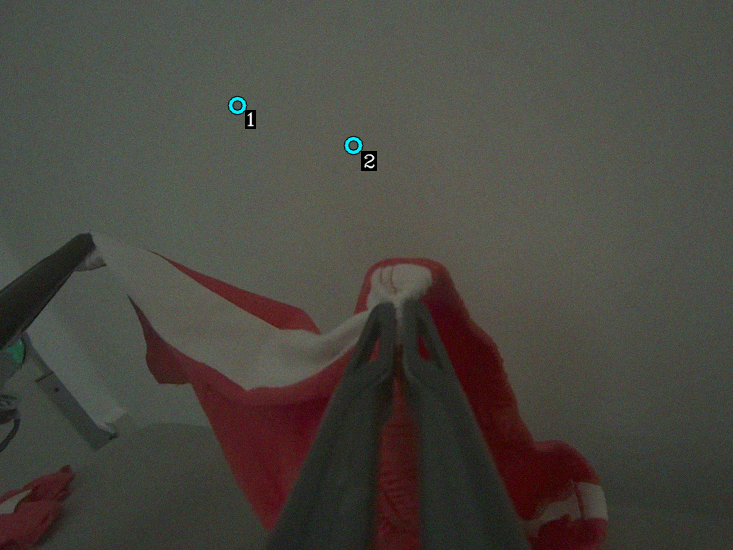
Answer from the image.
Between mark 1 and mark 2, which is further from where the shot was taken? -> mark 1
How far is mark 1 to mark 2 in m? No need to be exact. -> 0.16
